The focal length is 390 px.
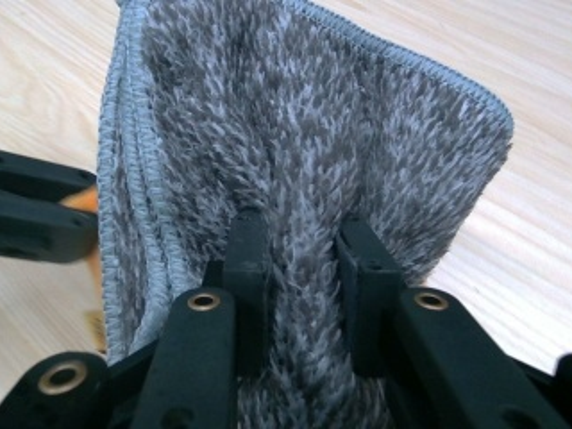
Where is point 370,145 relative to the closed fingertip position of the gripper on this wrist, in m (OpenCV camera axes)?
(0.023, -0.027, 0.003)

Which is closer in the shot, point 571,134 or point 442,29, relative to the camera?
point 571,134

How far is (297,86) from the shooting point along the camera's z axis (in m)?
0.101

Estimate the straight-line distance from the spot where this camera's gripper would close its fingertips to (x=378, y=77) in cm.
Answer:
5.3

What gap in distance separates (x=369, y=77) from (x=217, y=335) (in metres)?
0.088

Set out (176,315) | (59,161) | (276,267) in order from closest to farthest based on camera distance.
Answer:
1. (176,315)
2. (276,267)
3. (59,161)

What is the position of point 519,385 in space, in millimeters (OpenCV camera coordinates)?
(30, 22, 52)

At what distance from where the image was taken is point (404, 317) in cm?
6.7

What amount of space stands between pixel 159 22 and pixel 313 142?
4.9cm

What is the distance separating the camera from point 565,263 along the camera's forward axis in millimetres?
230

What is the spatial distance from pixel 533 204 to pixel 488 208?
0.028 meters

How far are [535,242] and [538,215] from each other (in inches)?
0.77

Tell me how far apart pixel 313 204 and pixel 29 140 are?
10.66 inches

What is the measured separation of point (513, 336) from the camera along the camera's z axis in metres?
0.209

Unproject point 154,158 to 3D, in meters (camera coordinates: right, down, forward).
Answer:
(-0.031, -0.013, 0.090)

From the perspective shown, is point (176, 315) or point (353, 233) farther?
point (353, 233)

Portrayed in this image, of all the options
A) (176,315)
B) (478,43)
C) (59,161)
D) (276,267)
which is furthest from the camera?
(478,43)

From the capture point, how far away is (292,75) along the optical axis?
0.334ft

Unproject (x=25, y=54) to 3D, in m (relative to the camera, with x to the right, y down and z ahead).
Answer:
(-0.223, -0.137, 0.317)

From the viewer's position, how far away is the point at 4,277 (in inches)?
8.72

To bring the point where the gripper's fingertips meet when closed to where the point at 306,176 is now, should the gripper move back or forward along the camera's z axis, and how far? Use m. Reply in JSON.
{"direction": "back", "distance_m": 0.019}

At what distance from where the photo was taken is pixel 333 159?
95 mm

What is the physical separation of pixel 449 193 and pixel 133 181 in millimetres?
85

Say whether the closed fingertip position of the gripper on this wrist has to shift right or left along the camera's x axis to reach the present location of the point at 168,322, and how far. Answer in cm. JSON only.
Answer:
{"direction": "left", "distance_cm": 2.1}

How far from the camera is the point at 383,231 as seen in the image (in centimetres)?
11.1

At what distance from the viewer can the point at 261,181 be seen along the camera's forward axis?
9.5 centimetres

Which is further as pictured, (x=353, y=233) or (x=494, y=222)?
(x=494, y=222)
